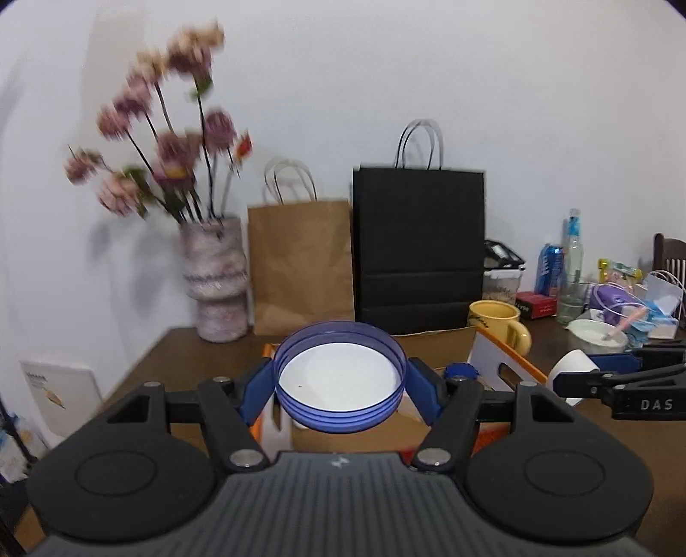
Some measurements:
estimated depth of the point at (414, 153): 0.65 m
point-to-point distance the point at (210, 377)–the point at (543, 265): 0.81 m
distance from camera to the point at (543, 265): 0.72 m
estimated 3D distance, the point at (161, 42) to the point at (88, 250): 0.56 m
